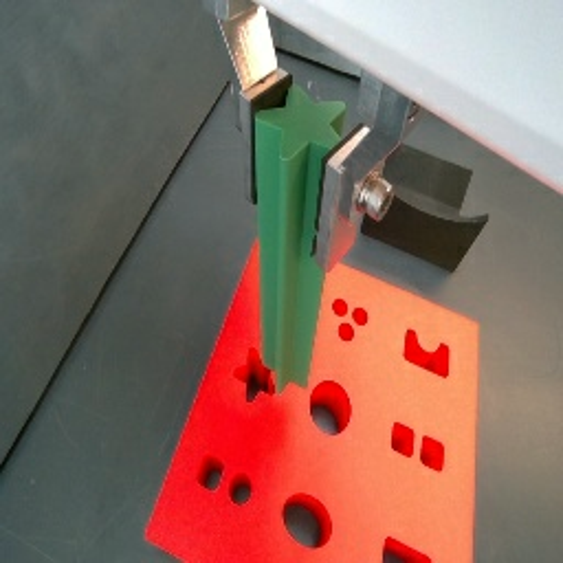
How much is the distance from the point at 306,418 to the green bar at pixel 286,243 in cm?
17.2
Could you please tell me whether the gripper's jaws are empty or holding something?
Holding something
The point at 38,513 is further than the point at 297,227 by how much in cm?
14.4
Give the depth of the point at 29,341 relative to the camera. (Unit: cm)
31.6
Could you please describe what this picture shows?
A robot gripper holds a long green star-shaped peg above a red board with variously shaped holes, on a dark grey surface.
